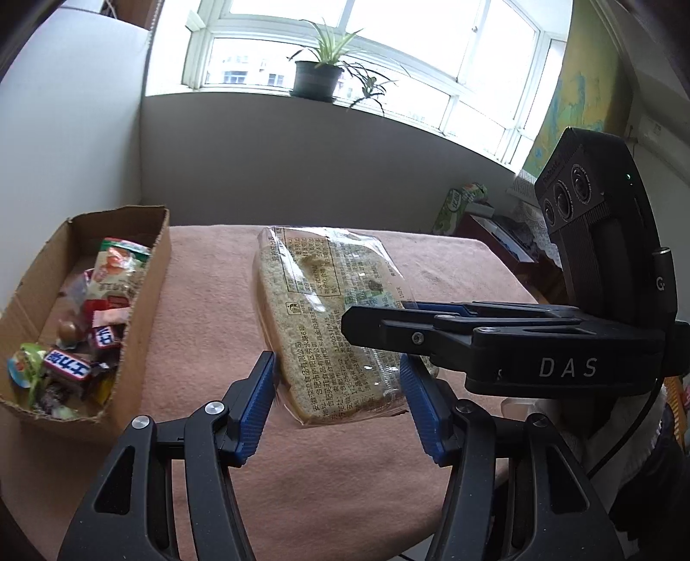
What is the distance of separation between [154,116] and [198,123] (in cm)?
13.7

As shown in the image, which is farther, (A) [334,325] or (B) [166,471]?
(A) [334,325]

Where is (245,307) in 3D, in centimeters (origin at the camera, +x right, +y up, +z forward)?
(-9.6, -2.1, 25.7)

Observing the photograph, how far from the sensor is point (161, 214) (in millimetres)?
253

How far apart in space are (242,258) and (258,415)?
25.9cm

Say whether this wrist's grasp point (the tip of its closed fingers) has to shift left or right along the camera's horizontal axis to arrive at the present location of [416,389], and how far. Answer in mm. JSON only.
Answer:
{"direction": "right", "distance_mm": 28}

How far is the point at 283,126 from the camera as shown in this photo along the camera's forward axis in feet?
2.06

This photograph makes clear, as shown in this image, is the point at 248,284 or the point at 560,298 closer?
the point at 248,284

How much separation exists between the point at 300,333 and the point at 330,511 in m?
0.14

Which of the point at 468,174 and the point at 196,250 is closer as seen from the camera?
the point at 196,250

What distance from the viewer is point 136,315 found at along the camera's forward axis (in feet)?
0.51

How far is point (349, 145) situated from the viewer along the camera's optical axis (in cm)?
72.6

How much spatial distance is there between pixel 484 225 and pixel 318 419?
1.04 m

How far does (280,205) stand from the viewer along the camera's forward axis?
0.80 metres

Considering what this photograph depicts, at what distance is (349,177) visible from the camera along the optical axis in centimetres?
80.2

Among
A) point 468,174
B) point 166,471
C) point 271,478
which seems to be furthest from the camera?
point 468,174

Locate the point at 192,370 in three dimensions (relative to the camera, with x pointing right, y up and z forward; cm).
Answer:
(-12.2, -6.9, 18.8)

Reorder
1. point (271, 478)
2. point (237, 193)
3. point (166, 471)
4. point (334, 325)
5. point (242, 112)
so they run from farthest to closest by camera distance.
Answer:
1. point (237, 193)
2. point (242, 112)
3. point (271, 478)
4. point (334, 325)
5. point (166, 471)

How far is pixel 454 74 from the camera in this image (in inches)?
48.09

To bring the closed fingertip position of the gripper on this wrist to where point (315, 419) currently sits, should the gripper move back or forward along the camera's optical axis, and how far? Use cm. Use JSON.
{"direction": "back", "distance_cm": 3.1}

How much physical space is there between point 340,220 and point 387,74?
1.08 m

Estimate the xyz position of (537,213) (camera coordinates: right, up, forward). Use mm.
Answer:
(984, 364, 1020)

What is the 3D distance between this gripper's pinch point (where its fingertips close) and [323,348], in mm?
21

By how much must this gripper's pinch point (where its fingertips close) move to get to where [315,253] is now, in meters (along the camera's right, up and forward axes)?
(-0.013, 0.052, 0.009)

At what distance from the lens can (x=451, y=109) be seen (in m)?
1.39

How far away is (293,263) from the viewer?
0.13m

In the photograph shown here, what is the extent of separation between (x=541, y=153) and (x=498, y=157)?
3.333ft
